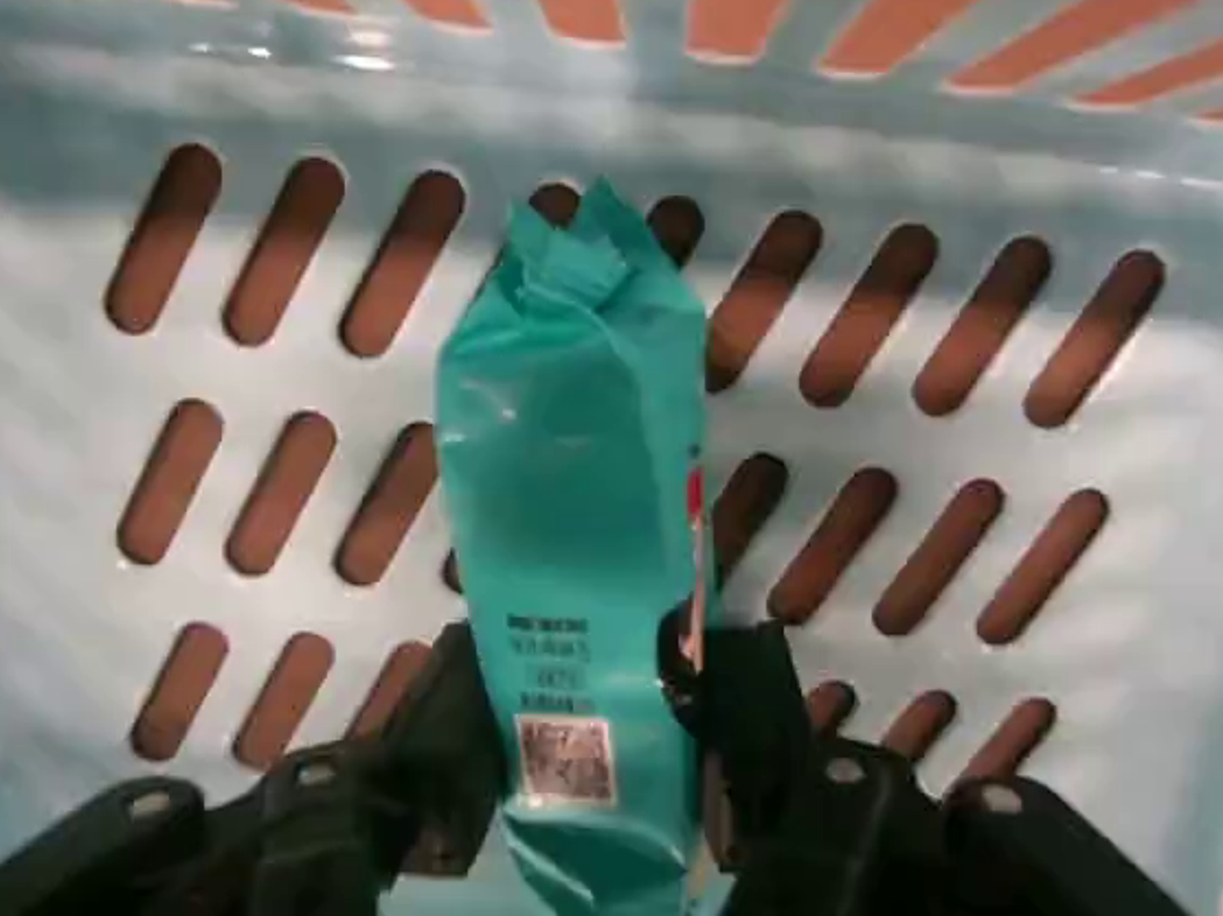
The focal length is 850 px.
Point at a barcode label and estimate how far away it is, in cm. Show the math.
Location: (565, 752)
Opposite edges: (521, 757), (613, 762)
Size in pixels = √((613 - 521)² + (762 - 757)²) = 92 px
Physical size ≈ 1.3 cm
Depth = focal length × physical size / size in pixels = 850 × 1.3 / 92 = 12.0 cm
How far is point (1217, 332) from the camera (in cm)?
16.0
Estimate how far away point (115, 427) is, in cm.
16.3
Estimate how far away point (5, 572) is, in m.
0.17
